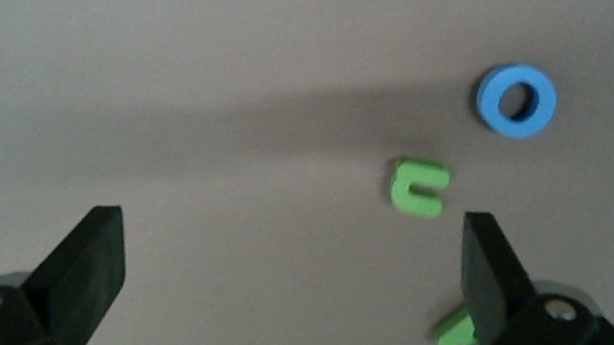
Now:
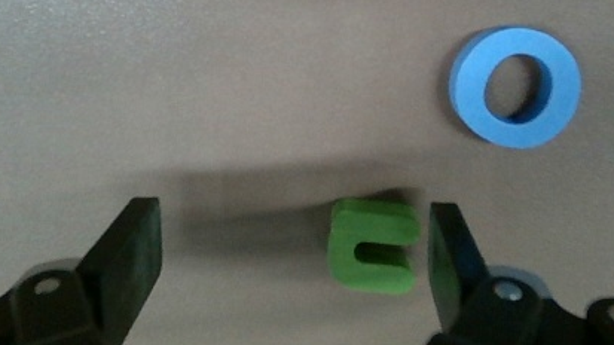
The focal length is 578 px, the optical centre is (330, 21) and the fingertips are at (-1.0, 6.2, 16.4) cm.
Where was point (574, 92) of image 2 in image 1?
[552, 107]
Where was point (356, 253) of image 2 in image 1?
[409, 190]
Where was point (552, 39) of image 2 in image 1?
[543, 74]
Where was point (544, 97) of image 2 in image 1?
[533, 108]
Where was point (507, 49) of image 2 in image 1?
[516, 79]
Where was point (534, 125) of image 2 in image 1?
[526, 124]
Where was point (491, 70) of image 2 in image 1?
[505, 90]
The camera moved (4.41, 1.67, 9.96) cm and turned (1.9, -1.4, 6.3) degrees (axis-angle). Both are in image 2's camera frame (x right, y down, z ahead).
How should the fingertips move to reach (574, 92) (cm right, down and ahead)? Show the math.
In image 1: (552, 107)
Lens distortion: small, but the shift is too small to rely on once the turn is undone
Estimated depth: about 14.9 cm
Right of the camera = (x - centre x) * depth / focal length = (574 - 330) * 14.9 / 578 = 6.3 cm
Down from the camera = (y - centre y) * depth / focal length = (92 - 21) * 14.9 / 578 = 1.8 cm
From the fingertips = (right, down, depth) - fingertips = (6.3, 1.8, 14.9) - (-1.0, 6.2, 16.4) = (7.3, -4.4, -1.5) cm
If I closed now, would that point be between the fingertips? no
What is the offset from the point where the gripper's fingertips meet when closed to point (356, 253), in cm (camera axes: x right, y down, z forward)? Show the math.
In image 1: (409, 190)
Lens distortion: small
Without the rotation = (409, 190) rotated by (-1.9, 1.4, -6.3) degrees = (444, 201)
Shift in x = 444 - 356 = 88 px
Pixels from centre = 444 - 330 = 114 px
Depth = (focal length * move right - pixels from centre * move ahead) / shift = (578 * 4.41 - 114 * 9.96) / 88 = (2548.98 - 1135.44) / 88 = 1413.54 / 88 = 16.1 cm
Right of the camera = (x - centre x) * depth / focal length = (356 - 330) * 16.1 / 578 = 0.7 cm
Down from the camera = (y - centre y) * depth / focal length = (253 - 21) * 16.1 / 578 = 6.5 cm
From the fingertips = (right, down, depth) - fingertips = (0.7, 6.5, 16.1) - (-1.0, 6.2, 16.4) = (1.7, 0.3, -0.3) cm
If I closed now, would that point be between the fingertips? yes
